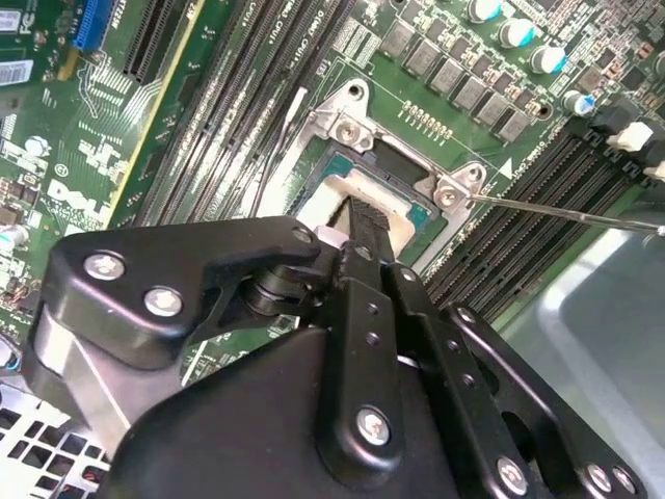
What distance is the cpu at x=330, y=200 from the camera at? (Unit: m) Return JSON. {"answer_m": 0.162}
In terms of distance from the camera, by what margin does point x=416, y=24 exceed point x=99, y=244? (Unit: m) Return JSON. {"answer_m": 0.064}
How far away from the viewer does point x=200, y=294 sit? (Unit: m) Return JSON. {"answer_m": 0.077}
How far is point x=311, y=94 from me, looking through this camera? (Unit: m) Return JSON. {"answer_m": 0.149}
